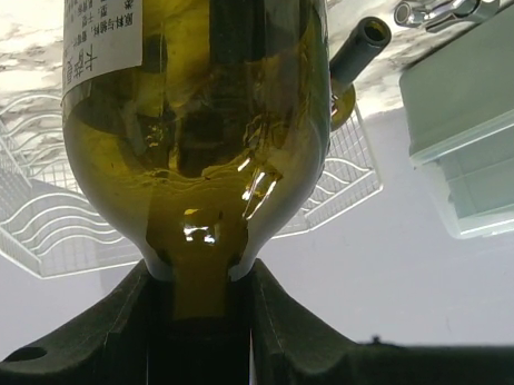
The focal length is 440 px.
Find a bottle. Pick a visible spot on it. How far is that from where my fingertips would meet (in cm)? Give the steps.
Where the fingertips would meet: pixel (205, 259), depth ≈ 14.9 cm
Bottle: pixel (195, 105), depth ≈ 9.3 cm
Forward = object depth - fingertip depth = 9.3 - 14.9 = -5.6 cm
Right of the fingertips ≈ 0.0 cm
Down from the fingertips ≈ -4.0 cm
Distance = √(forward² + right² + down²) = √((-5.6)² + 0.0² + (-4.0)²) = 6.9 cm
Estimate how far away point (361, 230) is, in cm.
66.9
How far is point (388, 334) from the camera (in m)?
0.633
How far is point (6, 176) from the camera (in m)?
0.461
